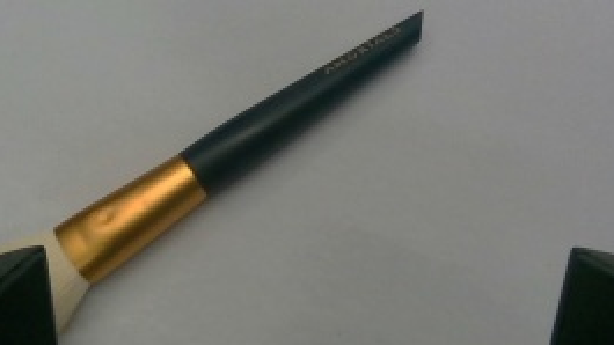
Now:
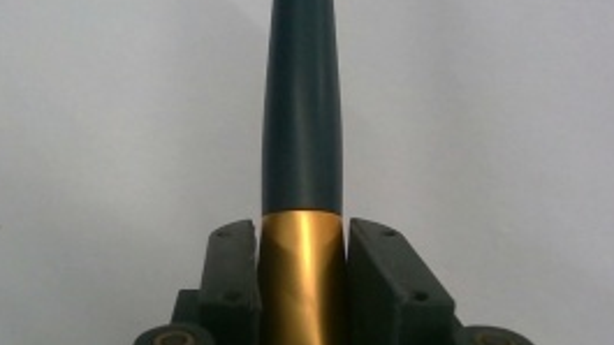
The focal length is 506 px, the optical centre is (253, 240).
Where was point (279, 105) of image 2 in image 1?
moved
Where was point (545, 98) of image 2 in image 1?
[88, 24]
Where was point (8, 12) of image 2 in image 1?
out of view
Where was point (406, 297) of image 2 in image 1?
on the gripper
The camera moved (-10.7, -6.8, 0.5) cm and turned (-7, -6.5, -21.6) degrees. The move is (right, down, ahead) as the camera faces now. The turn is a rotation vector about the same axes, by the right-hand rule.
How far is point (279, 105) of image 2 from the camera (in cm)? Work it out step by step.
Same point in image 1: it moved, so can't triangulate
Depth by eye: about 9.6 cm
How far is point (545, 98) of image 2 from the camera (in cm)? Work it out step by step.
Same point in image 1: (88, 24)
Lens distortion: small
Corrected for the turn = (88, 24) rotated by (7, 6.5, 21.6) degrees = (245, -85)
Shift in x = 245 - 545 = -300 px
Pixels from centre = 245 - 253 = -8 px
Depth = (focal length * move right - pixels from centre * move ahead) / shift = (506 * (-10.7) - (-8) * 0.5) / (-300) = (-5414.2 - (-4)) / (-300) = -5410.2 / (-300) = 18.0 cm
